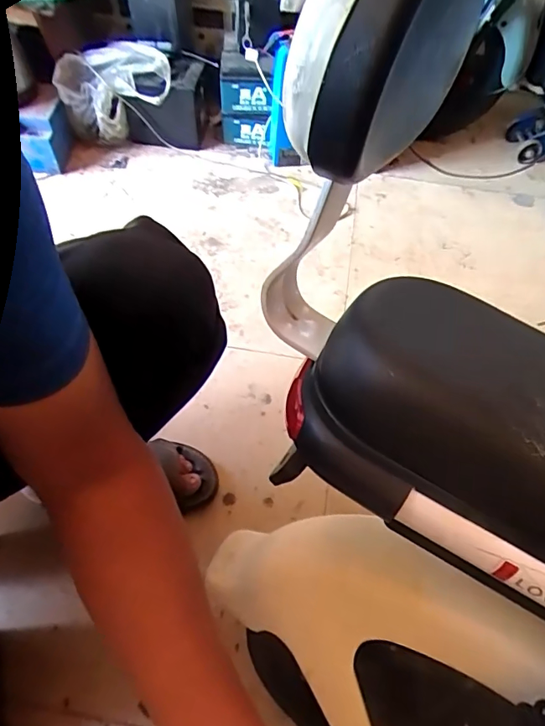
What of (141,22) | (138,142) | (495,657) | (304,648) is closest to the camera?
(495,657)

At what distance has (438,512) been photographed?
0.847 ft

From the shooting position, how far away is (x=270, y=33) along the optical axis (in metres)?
1.027

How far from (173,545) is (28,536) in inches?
20.01

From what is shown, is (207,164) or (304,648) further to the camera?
(207,164)

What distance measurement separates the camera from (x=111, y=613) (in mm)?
363

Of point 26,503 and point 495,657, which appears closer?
point 495,657

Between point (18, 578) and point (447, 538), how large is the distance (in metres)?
0.713

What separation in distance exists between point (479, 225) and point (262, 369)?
740 millimetres

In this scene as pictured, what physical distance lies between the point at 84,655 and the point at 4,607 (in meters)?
0.148

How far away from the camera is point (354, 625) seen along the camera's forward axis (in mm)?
397

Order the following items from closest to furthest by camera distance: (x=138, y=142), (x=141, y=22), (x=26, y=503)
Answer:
(x=26, y=503) < (x=141, y=22) < (x=138, y=142)

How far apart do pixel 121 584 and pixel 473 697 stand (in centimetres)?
31.9

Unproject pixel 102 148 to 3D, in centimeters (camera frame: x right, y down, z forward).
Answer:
(-43.8, -55.3, 123.0)

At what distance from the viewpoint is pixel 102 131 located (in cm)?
121.0

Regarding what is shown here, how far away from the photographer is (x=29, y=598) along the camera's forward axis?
720 millimetres

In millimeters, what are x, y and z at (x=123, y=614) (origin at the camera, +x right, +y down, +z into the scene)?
(-113, 191, 362)

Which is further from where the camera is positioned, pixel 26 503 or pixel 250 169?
pixel 250 169

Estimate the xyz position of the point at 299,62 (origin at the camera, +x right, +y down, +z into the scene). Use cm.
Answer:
(1.0, -11.0, 17.5)

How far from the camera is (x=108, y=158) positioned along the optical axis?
4.032ft

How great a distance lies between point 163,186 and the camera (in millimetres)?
1199

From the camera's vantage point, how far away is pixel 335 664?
1.335ft

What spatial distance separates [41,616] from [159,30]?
124.8cm
